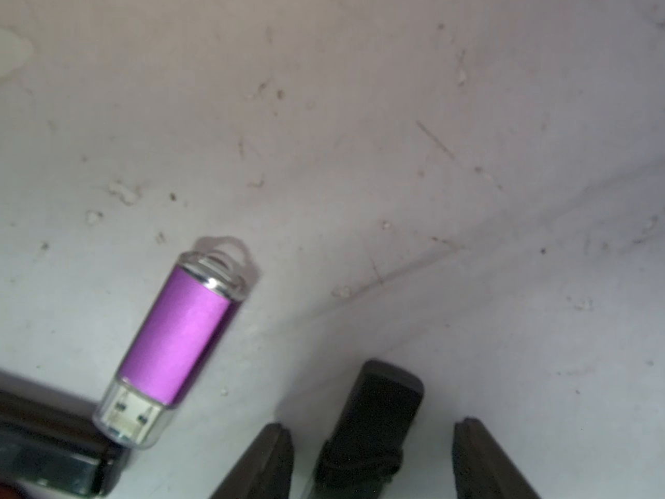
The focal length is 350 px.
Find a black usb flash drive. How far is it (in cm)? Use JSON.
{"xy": [379, 404], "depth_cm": 9.1}
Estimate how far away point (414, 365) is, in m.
0.095
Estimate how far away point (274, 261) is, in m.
0.089
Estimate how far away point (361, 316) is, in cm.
9.2
